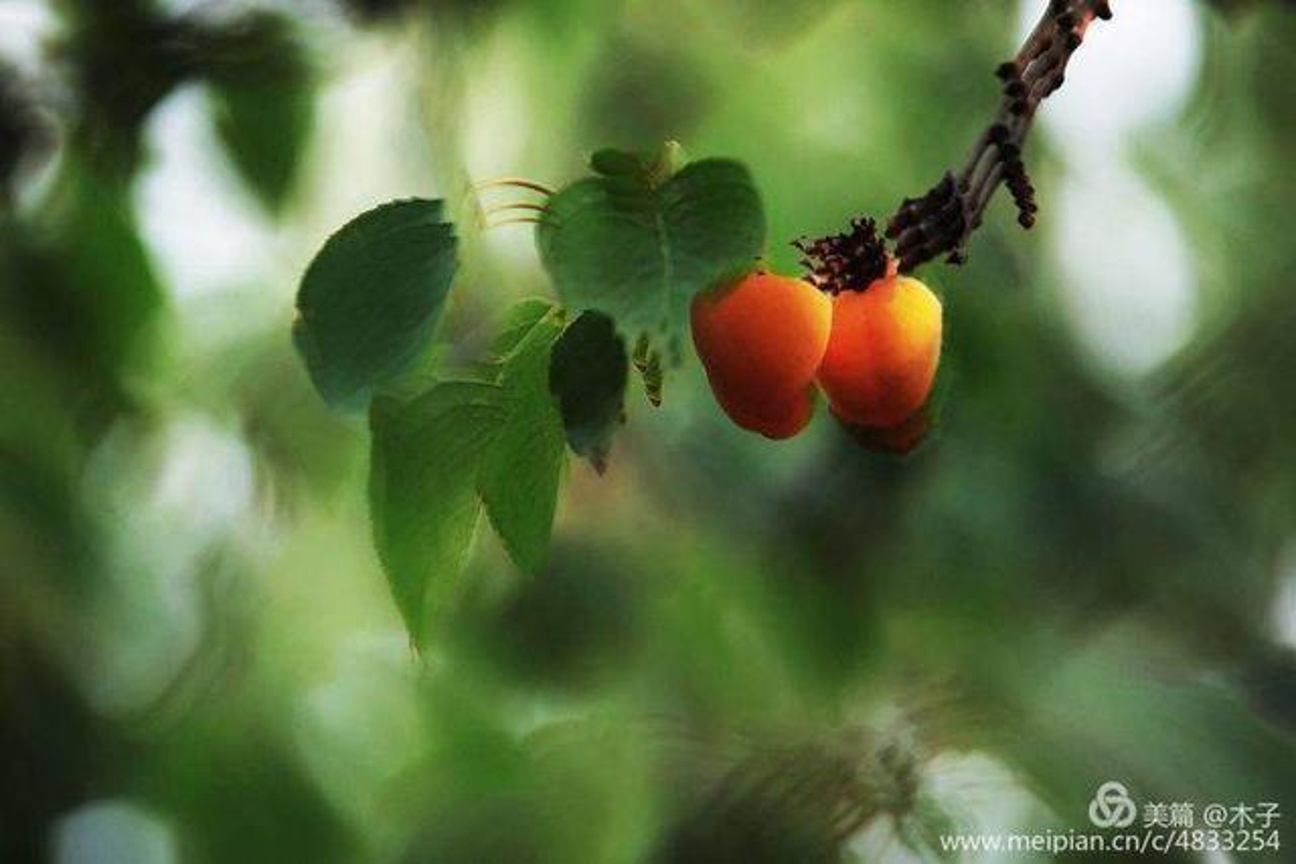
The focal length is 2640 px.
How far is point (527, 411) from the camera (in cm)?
64.6
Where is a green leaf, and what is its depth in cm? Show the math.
Location: (428, 490)
Endpoints: (416, 644), (444, 383)
Size in the image = √((444 − 416)² + (644 − 383)²) = 262 px
Real size ≈ 6.2 cm
Distance = focal length × real size / size in the image = 2640 × 6.2 / 262 = 62.5 cm
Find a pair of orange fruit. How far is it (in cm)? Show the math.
Location: (819, 351)
Endpoints: (695, 344), (938, 357)
Size in the image = √((938 − 695)² + (357 − 344)²) = 243 px
Real size ≈ 6.2 cm
Distance = focal length × real size / size in the image = 2640 × 6.2 / 243 = 67.4 cm
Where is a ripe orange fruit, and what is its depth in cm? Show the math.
Location: (764, 349)
Endpoints: (754, 274), (774, 438)
Size in the image = √((774 − 754)² + (438 − 274)²) = 165 px
Real size ≈ 4.2 cm
Distance = focal length × real size / size in the image = 2640 × 4.2 / 165 = 67.2 cm
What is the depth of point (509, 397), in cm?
64.5
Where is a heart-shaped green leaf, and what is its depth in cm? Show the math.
Location: (651, 239)
Endpoints: (545, 266), (762, 211)
Size in the image = √((762 − 545)² + (266 − 211)²) = 224 px
Real size ≈ 4.9 cm
Distance = focal length × real size / size in the image = 2640 × 4.9 / 224 = 57.8 cm
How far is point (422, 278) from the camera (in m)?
0.613
